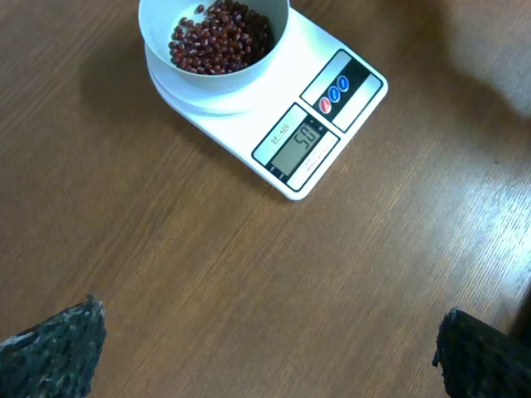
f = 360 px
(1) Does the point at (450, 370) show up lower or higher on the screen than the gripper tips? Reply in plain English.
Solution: In the 2D image, the point at (450, 370) appears lower than the gripper tips.
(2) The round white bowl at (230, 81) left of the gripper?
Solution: yep
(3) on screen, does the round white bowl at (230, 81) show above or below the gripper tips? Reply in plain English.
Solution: The round white bowl at (230, 81) appears above the gripper tips in the image.
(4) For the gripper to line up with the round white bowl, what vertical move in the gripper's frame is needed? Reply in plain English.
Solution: In the wrist camera image, the vertical offset of the round white bowl from the gripper's pointing line is 3.1 cm up.
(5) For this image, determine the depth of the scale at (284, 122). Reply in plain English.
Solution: The z-distance from the camera to the scale is 33.3 cm.
